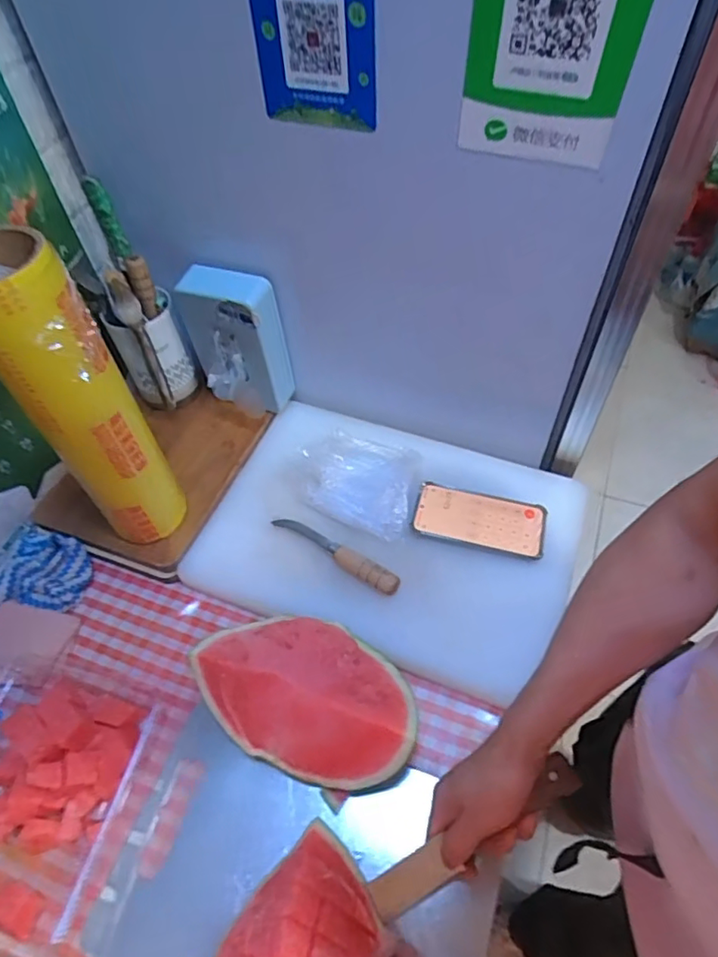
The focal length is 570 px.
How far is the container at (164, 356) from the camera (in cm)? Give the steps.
Opposite edges: (111, 307), (149, 405)
Real size across the view ≈ 14.8 cm
Size in the image = √((149 − 111)² + (405 − 307)²) = 105 px
Depth = focal length × real size ÷ size in the image = 570 × 14.8 ÷ 105 = 80.3 cm
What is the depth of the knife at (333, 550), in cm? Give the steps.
Opposite edges: (278, 518), (397, 590)
Real size across the view ≈ 16.4 cm
Size in the image = √((397 − 278)² + (590 − 518)²) = 139 px
Depth = focal length × real size ÷ size in the image = 570 × 16.4 ÷ 139 = 67.3 cm
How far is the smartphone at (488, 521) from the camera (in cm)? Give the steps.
Opposite edges: (415, 508), (544, 535)
Real size across the view ≈ 16.2 cm
Size in the image = √((544 − 415)² + (535 − 508)²) = 132 px
Depth = focal length × real size ÷ size in the image = 570 × 16.2 ÷ 132 = 70.0 cm
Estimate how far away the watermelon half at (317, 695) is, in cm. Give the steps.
Opposite edges: (197, 646), (411, 757)
Real size across the view ≈ 23.8 cm
Size in the image = √((411 − 197)² + (757 − 646)²) = 241 px
Depth = focal length × real size ÷ size in the image = 570 × 23.8 ÷ 241 = 56.3 cm
